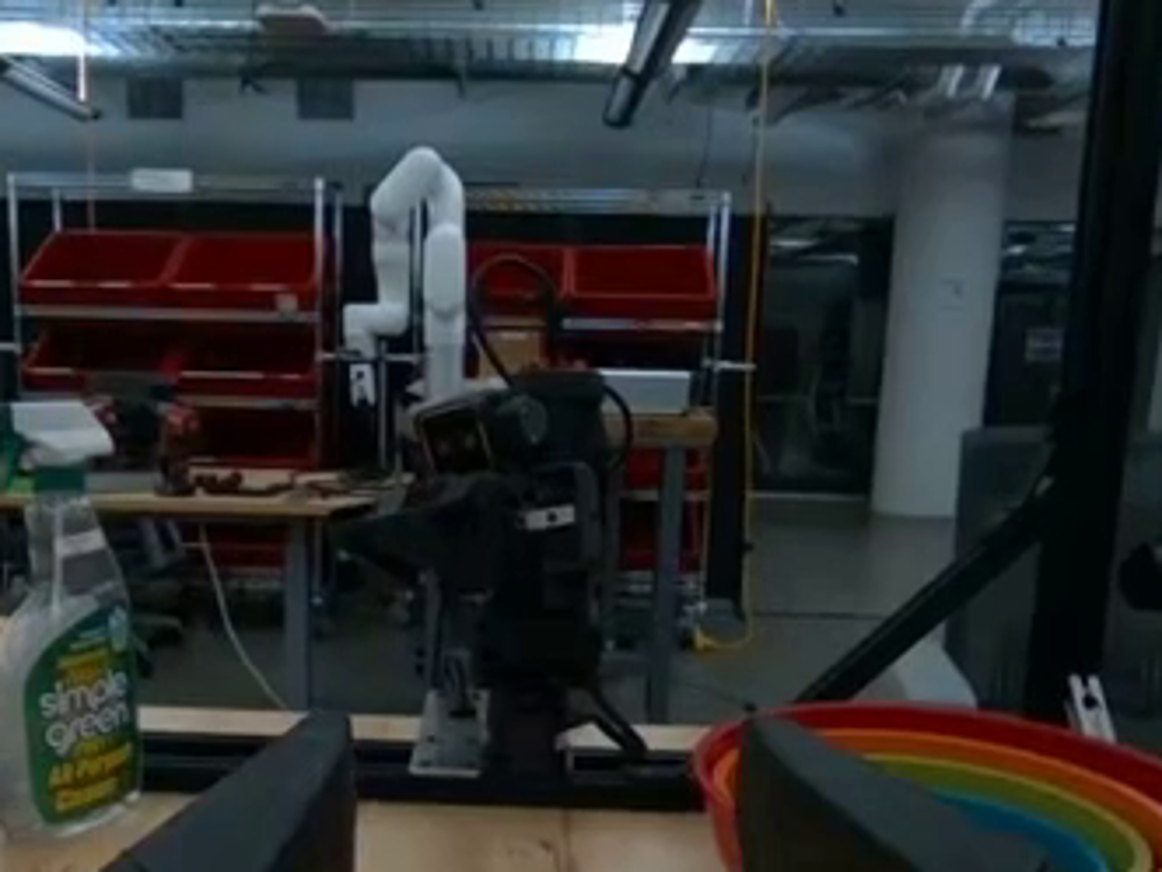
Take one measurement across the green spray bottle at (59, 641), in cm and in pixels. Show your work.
Real size ~ 27.2 cm
Edge pixels: (48, 405), (69, 832)
Apparent size = sqrt((69 - 48)**2 + (832 - 405)**2) = 428 px
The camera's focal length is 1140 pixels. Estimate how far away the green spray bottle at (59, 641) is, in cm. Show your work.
Distance from the camera = focal length * real size / apparent size = 1140 * 27.2 / 428 = 72.4 cm
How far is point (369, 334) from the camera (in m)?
2.718
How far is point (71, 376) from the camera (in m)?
3.548
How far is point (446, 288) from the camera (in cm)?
255.1
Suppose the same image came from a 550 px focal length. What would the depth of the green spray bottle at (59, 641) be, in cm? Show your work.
Distance from the camera = focal length * real size / apparent size = 550 * 27.2 / 428 = 35.0 cm
